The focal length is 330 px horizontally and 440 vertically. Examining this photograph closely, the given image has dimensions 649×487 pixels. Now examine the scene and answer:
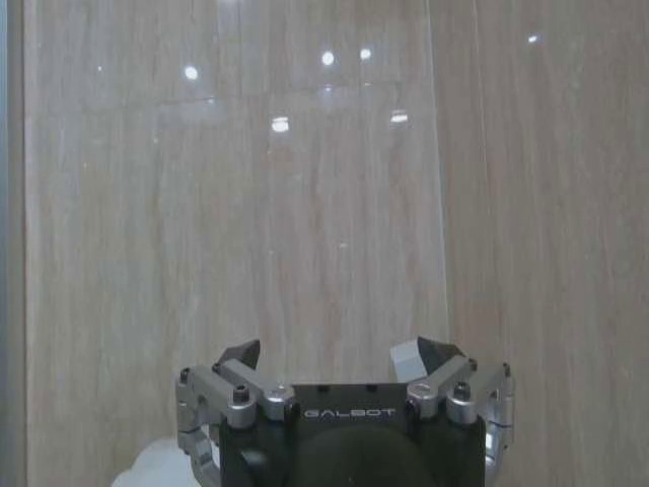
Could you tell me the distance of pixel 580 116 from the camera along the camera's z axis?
348 millimetres

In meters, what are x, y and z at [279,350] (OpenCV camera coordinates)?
(-0.118, 0.188, 0.772)

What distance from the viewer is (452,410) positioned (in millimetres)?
139

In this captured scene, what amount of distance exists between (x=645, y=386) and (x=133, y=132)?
40.02 inches

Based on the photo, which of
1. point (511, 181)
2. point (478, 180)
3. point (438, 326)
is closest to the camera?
point (511, 181)

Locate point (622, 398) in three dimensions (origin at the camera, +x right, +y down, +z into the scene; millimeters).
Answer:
(283, 112, 309)

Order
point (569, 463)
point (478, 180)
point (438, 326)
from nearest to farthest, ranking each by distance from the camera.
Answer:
point (569, 463) → point (478, 180) → point (438, 326)

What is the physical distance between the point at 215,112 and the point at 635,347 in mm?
860

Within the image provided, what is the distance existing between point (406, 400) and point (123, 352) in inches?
33.61

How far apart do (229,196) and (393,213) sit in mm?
409

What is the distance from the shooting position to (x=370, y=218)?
2.607 ft

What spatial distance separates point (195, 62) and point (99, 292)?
0.50 m

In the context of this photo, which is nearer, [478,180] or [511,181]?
[511,181]

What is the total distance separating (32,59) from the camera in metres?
0.85

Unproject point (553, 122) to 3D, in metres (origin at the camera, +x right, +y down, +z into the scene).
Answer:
(0.273, -0.111, 0.392)

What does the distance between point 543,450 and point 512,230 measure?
0.763ft

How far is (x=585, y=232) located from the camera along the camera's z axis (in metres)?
0.35

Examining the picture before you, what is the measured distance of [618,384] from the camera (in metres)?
0.31

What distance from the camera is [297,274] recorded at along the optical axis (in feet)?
2.58

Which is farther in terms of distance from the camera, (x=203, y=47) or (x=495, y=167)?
(x=203, y=47)

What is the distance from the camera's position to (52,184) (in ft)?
2.76

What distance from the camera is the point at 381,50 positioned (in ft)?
2.71
